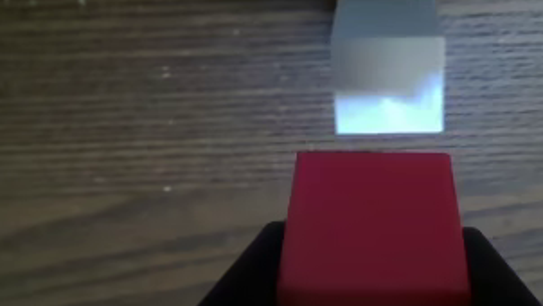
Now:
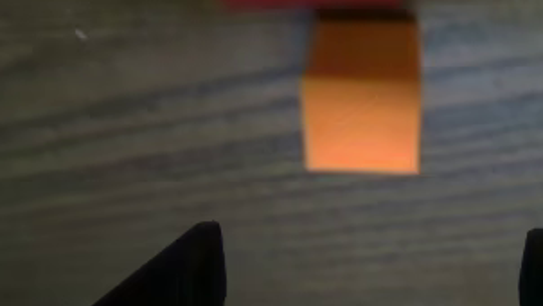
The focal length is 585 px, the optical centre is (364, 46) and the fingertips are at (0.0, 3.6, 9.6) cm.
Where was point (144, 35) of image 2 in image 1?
[220, 188]
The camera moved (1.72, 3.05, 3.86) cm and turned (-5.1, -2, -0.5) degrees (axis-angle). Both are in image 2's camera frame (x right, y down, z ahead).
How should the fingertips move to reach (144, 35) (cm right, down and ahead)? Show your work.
In image 1: (220, 188)
Lens distortion: small
Corrected for the turn = (220, 188) rotated by (5.1, 2, 0.5) degrees = (243, 132)
Parallax in x = 243 - 144 = 99 px
Pixels from centre = 243 - 364 = -121 px
Depth = (focal length · move right - pixels from centre · move ahead) / parallax = (585 · 1.72 - (-121) · 3.86) / 99 = (1006.2 - (-467.06)) / 99 = 1473.26 / 99 = 14.9 cm
Right of the camera = (x - centre x) · depth / focal length = (144 - 364) · 14.9 / 585 = -5.6 cm
Down from the camera = (y - centre y) · depth / focal length = (35 - 46) · 14.9 / 585 = -0.3 cm
Offset = (right, down, depth) - fingertips = (-5.6, -0.3, 14.9) - (0.0, 3.6, 9.6) = (-5.6, -3.9, 5.3) cm
Is that point where the fingertips would close? no
